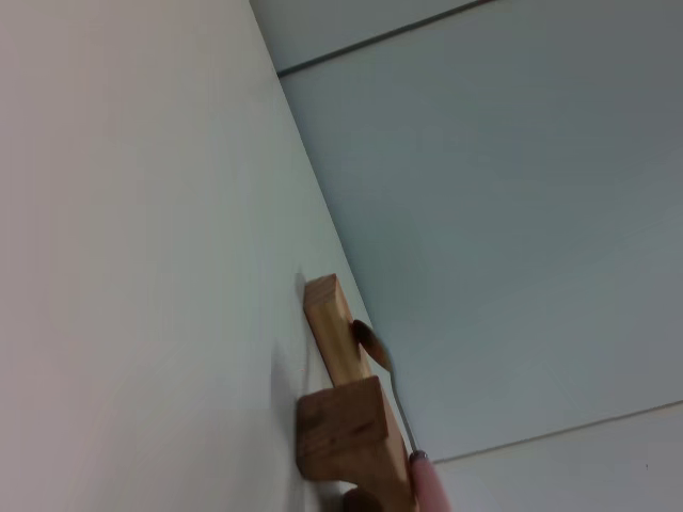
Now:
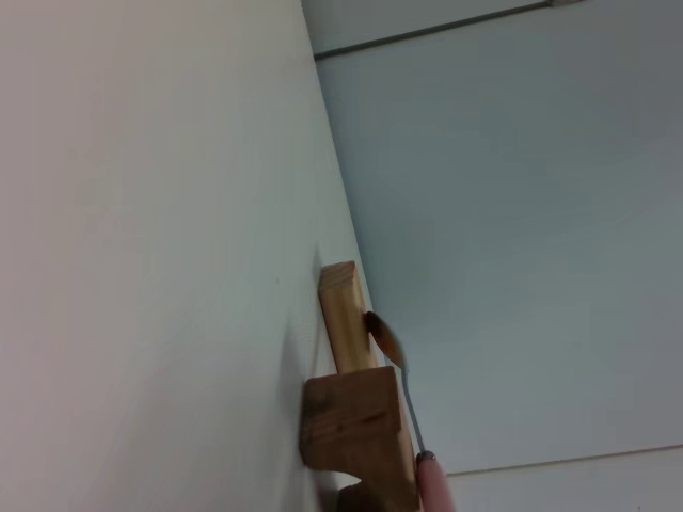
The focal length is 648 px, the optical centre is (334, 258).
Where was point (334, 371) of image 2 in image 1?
[328, 382]
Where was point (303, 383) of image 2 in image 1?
[296, 401]
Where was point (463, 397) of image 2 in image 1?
[463, 383]
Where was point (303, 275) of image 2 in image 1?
[286, 296]
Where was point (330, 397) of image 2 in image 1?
[321, 411]
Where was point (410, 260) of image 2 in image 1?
[395, 258]
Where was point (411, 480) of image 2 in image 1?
[404, 480]
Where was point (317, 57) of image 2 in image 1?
[280, 74]
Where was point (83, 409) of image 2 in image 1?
[87, 471]
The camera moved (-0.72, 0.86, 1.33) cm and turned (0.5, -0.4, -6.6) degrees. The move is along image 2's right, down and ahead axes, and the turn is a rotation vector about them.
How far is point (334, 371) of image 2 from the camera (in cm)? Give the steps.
Same point in image 1: (328, 382)
Lens distortion: small
With the camera's turn undone = (328, 382) rotated by (-0.5, 0.4, 6.6) degrees = (318, 387)
Parallax in x = 318 - 334 = -16 px
Pixels from centre = 318 - 334 = -16 px
Depth = (focal length * move right - pixels from centre * move ahead) / parallax = (648 * (-0.72) - (-16) * 1.33) / (-16) = (-466.56 - (-21.28)) / (-16) = -445.28 / (-16) = 27.8 cm
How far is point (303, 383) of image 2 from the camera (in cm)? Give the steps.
Same point in image 1: (296, 401)
Lens distortion: small
With the camera's turn undone = (296, 401) rotated by (-0.5, 0.4, 6.6) degrees = (284, 402)
Parallax in x = 284 - 303 = -19 px
Pixels from centre = 284 - 334 = -50 px
Depth = (focal length * move right - pixels from centre * move ahead) / parallax = (648 * (-0.72) - (-50) * 1.33) / (-19) = (-466.56 - (-66.5)) / (-19) = -400.06 / (-19) = 21.1 cm
